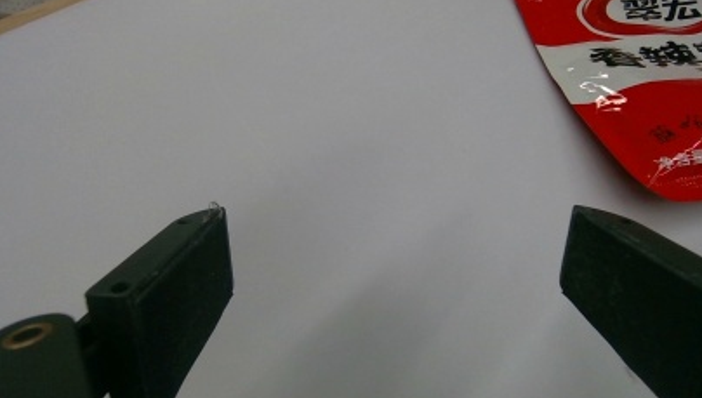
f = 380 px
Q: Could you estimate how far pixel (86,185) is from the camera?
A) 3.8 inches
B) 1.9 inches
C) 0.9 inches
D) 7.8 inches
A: D
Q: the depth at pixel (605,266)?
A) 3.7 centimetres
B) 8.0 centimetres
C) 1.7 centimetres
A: B
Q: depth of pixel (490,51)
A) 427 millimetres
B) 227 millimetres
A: B
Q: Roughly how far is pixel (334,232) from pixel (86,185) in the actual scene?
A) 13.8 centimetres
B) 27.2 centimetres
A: A
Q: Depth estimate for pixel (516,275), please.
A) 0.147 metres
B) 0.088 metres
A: A
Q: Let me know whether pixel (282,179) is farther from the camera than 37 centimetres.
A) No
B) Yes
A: A
